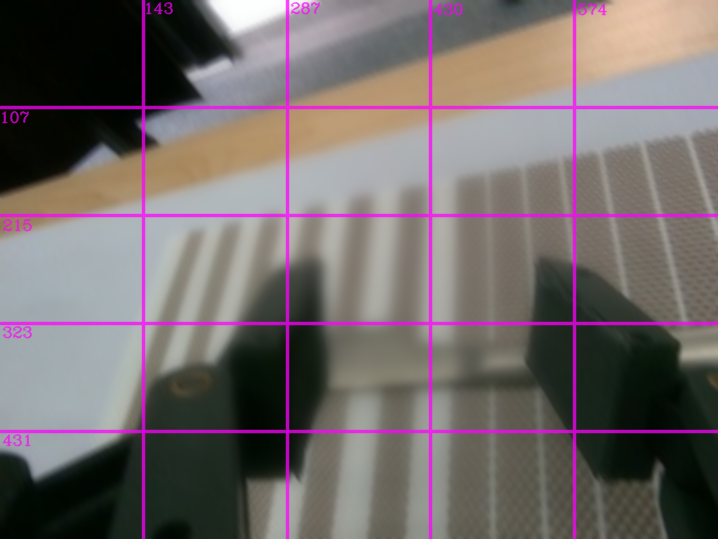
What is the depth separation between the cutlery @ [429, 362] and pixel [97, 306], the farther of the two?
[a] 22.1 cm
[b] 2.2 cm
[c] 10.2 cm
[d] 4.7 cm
[c] 10.2 cm
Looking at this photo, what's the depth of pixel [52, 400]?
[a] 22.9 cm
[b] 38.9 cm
[a] 22.9 cm
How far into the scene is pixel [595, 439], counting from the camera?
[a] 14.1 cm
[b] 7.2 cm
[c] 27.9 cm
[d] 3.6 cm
[b] 7.2 cm
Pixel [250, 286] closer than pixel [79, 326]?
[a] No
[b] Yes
[b] Yes
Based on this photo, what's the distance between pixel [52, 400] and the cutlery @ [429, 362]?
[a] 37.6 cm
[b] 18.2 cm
[b] 18.2 cm
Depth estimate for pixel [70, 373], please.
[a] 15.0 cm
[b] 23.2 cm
[b] 23.2 cm
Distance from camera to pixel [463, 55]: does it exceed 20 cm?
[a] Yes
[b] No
[a] Yes
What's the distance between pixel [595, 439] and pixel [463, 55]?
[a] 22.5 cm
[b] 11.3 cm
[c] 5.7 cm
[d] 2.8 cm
[a] 22.5 cm
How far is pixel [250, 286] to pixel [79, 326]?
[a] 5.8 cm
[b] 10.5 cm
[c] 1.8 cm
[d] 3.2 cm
[b] 10.5 cm
